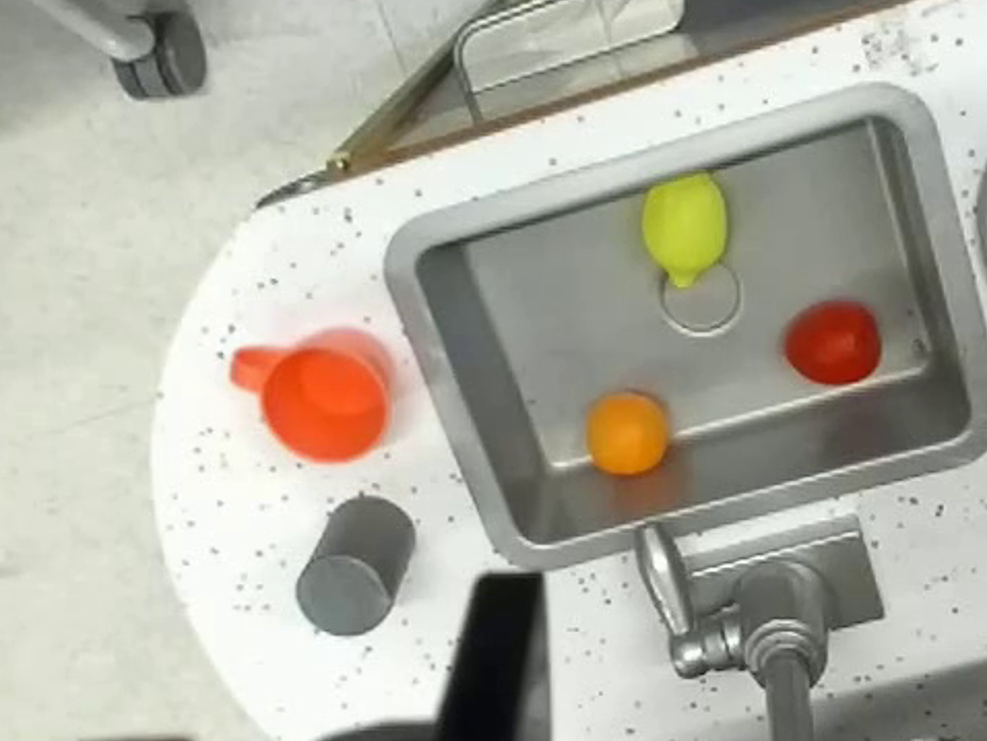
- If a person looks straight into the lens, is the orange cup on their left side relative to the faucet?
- No.
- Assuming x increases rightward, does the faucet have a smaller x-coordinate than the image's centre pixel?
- No.
